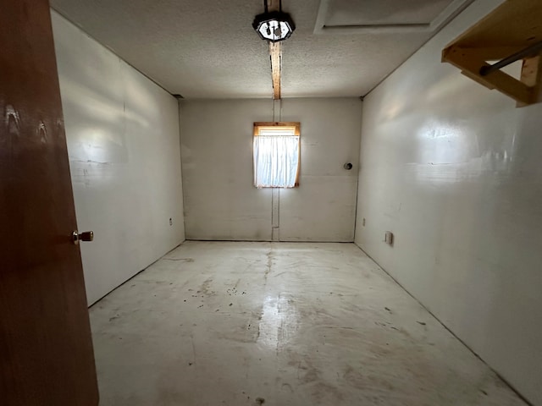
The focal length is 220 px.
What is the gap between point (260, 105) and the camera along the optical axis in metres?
3.47

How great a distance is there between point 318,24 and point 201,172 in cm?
267

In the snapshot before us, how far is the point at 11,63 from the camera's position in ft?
2.11

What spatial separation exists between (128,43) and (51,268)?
2063mm

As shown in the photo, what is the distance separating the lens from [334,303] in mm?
1963

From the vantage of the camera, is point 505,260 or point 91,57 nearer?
point 505,260

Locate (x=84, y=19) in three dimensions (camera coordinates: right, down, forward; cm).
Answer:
(-138, -136, 162)

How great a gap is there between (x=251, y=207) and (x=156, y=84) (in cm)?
218

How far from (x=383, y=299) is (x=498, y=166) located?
53.7 inches

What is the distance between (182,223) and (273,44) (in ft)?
9.67

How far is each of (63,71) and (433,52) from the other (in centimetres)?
286

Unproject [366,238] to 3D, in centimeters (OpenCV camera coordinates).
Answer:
(140, 53, 322)

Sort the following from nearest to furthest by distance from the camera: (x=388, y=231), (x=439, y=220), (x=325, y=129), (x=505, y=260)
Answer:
(x=505, y=260), (x=439, y=220), (x=388, y=231), (x=325, y=129)

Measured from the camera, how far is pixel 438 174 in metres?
1.73

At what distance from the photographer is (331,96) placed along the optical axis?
3.37 m

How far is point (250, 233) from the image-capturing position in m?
3.79

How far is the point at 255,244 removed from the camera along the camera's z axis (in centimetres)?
361

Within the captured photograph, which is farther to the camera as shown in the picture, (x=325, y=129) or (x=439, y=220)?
(x=325, y=129)

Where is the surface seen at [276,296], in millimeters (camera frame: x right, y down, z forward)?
(52, 878, 2061)

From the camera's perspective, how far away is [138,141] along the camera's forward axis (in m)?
2.52

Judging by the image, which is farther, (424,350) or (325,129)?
(325,129)

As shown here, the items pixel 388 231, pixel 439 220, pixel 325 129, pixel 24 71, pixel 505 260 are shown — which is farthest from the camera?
pixel 325 129

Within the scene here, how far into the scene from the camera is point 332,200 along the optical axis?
11.9ft
